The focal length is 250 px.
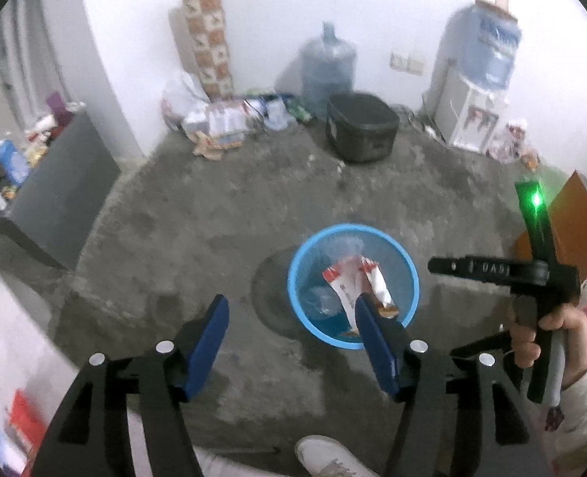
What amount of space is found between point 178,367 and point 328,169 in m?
0.924

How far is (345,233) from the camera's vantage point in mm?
525

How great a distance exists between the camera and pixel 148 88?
90.1cm

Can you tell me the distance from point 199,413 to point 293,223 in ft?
2.107

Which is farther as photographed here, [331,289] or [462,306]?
[462,306]

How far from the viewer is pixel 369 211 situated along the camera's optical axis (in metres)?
0.811

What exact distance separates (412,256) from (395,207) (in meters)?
0.196

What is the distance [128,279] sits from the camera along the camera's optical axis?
0.708 metres

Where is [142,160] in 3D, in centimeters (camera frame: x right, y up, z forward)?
(-76.0, 39.3, 103.8)

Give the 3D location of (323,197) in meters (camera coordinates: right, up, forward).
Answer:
(0.105, 0.140, 0.847)

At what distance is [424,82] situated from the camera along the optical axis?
1.007 meters

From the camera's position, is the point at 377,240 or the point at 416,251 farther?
the point at 416,251

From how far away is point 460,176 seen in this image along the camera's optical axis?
0.907 metres

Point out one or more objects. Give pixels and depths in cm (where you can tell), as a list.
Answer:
- water dispenser (475, 78)
- dark cabinet (66, 191)
- water jug (326, 76)
- black cooker (360, 128): 77.2 cm
- blue mesh trash basket (411, 279)

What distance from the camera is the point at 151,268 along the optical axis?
728mm

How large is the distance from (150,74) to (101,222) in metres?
0.754

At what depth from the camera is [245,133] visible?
1016 millimetres
